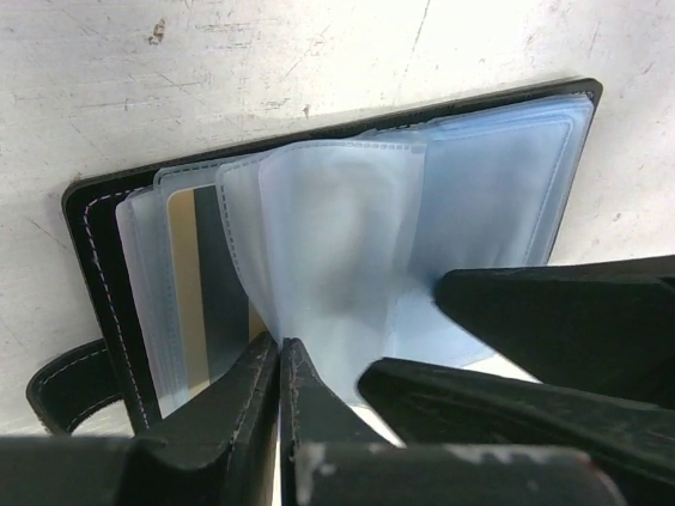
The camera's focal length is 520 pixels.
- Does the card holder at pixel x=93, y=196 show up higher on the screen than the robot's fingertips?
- yes
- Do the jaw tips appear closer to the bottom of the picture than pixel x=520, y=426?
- no
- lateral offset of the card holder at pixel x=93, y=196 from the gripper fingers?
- left by 3.7 centimetres
